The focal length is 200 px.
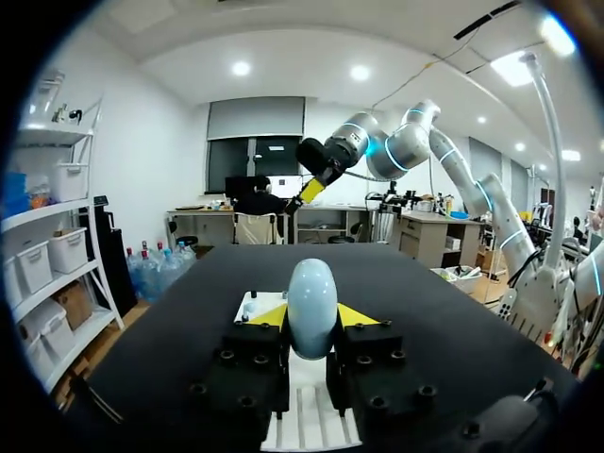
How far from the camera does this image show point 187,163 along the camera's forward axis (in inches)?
97.74

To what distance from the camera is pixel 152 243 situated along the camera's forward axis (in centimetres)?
179.4

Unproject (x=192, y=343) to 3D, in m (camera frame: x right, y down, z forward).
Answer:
(-0.171, 0.162, 0.214)

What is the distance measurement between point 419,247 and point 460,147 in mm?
2755

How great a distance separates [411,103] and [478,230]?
204.9 centimetres

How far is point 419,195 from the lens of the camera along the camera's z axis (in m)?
2.715

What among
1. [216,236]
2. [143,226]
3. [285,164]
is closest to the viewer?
[143,226]

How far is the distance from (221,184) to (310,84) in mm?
1997

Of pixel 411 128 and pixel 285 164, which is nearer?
pixel 411 128

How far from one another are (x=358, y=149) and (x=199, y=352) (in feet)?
1.645

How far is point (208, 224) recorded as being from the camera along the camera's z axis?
8.372ft

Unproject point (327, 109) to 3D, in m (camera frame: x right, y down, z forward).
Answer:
(0.244, -1.893, 2.681)

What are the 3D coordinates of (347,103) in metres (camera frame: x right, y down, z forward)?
(0.585, -2.041, 2.686)

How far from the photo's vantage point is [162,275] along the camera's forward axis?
1.257 metres

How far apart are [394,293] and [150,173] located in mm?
2574

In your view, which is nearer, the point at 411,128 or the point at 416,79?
the point at 411,128

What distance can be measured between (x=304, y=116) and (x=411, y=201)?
6.501ft

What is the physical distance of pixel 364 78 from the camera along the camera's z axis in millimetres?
1920

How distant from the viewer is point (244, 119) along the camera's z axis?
2599 millimetres

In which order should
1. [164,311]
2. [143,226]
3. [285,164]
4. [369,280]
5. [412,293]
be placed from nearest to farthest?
[164,311]
[412,293]
[369,280]
[143,226]
[285,164]

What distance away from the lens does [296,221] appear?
8.595 ft

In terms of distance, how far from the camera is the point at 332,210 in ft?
8.804

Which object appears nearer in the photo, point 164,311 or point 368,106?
point 164,311
